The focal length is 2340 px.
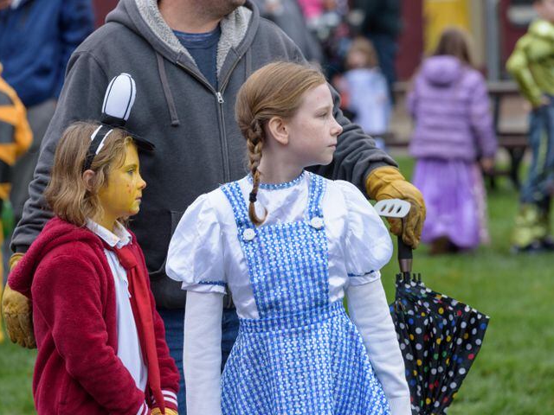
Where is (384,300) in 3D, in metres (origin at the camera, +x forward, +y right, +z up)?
(6.10, 0.28, -0.24)

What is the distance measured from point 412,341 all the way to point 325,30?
19197mm

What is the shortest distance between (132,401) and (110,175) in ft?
2.07

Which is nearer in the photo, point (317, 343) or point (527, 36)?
point (317, 343)

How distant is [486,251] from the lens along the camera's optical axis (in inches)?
734

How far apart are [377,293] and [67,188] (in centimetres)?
87

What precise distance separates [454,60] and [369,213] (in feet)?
41.1

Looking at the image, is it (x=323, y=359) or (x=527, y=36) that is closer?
(x=323, y=359)

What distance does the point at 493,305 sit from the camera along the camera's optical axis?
14467 mm

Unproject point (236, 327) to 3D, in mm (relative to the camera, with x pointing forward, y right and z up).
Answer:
(7199, -124, -369)

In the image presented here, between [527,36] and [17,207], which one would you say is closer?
[17,207]

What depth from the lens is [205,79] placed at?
7.25 metres

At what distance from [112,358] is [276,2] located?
46.3 feet

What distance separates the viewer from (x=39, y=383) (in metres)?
6.19

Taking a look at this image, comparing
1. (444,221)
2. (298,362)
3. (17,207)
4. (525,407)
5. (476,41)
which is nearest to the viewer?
(298,362)

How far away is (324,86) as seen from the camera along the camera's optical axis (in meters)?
6.13

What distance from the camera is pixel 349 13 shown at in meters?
34.8

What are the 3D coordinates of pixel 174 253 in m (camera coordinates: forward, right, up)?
(5.94, -0.26, -0.12)

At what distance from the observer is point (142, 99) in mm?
7139

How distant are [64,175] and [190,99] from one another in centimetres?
102

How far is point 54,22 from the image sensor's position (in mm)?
14541

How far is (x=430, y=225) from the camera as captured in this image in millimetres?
18505

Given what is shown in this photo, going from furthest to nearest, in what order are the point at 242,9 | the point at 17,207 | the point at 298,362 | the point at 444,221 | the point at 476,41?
the point at 476,41 > the point at 444,221 > the point at 17,207 > the point at 242,9 > the point at 298,362
